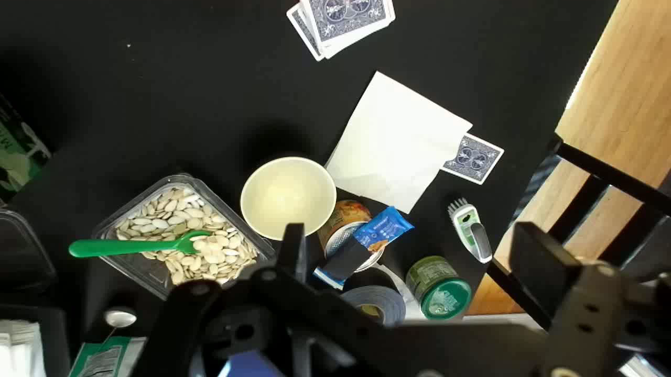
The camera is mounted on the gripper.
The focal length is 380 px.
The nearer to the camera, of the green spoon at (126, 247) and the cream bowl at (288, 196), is the green spoon.
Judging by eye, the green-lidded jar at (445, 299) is 62.8cm from the camera.
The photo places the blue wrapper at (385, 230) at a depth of 51.4cm.
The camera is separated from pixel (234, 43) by 42.5cm.
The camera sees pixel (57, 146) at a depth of 43.2cm.
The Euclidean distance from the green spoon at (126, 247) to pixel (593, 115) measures 175.2cm.
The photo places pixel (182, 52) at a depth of 41.6cm.
